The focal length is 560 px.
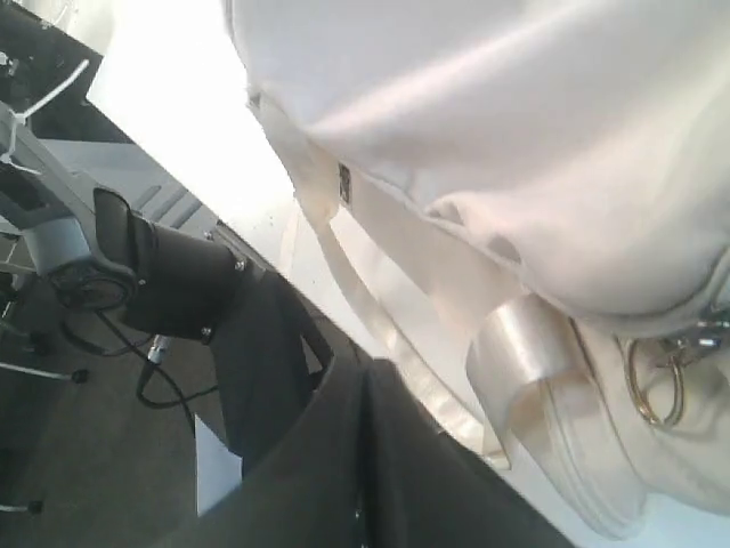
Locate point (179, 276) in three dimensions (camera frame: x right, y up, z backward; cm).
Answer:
(-16.4, -2.4, -50.2)

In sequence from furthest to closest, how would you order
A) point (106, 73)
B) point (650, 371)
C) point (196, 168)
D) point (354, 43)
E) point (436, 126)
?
point (106, 73) → point (196, 168) → point (354, 43) → point (436, 126) → point (650, 371)

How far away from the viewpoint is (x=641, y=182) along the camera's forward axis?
0.172 metres

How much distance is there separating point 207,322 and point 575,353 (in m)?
0.398

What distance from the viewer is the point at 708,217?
0.451ft

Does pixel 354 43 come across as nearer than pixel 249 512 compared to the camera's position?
No

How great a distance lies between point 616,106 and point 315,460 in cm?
17.5

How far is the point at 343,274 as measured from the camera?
0.463m

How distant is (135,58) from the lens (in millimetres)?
928

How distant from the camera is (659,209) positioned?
0.153 metres

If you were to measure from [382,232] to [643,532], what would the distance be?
0.241 meters

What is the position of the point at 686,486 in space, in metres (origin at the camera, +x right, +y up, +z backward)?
(0.097, -0.072, -0.172)

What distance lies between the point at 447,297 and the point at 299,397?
0.702ft

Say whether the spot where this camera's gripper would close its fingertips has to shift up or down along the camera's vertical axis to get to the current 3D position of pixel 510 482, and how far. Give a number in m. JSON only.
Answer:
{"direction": "down", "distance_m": 0.105}

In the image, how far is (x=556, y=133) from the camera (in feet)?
0.705

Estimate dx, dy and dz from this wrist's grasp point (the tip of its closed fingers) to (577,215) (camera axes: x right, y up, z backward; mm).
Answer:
(71, 43, -66)

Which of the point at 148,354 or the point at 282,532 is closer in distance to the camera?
the point at 282,532

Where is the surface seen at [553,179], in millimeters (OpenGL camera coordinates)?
(71, 26, -212)

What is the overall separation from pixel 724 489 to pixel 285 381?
0.412 metres

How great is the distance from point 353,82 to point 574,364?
0.172m

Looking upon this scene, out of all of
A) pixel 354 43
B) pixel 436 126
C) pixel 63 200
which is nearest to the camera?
pixel 436 126

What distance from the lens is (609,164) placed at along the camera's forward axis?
0.192 meters

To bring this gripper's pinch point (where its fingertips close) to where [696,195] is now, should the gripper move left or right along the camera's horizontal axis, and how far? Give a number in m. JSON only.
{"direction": "right", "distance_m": 0.083}

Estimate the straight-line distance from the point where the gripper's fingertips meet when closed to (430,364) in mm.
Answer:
284

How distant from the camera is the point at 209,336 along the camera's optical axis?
547 millimetres

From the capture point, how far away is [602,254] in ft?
0.549

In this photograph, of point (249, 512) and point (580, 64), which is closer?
point (249, 512)
